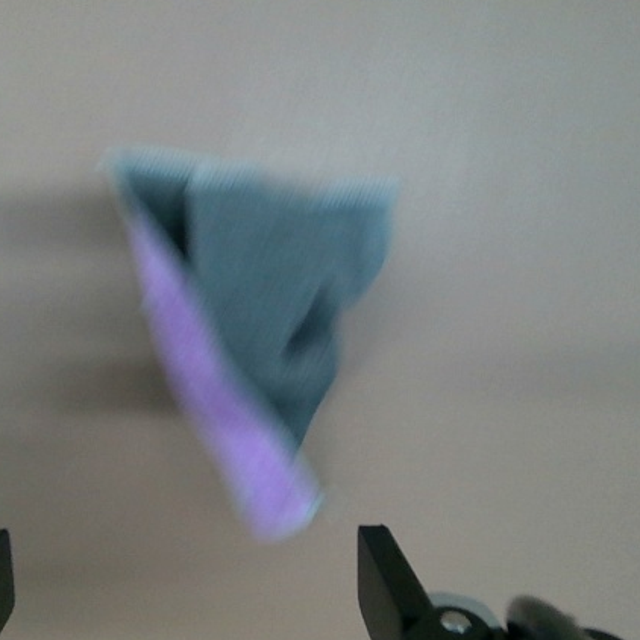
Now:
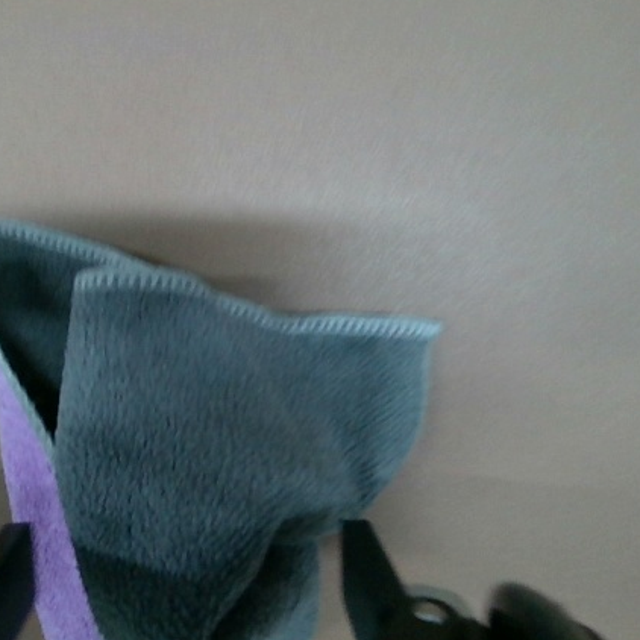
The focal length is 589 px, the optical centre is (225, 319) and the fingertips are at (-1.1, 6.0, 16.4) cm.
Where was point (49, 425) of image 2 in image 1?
[186, 258]
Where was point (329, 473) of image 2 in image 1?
[342, 266]
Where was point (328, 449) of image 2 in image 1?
[339, 257]
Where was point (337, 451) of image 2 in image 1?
[344, 260]
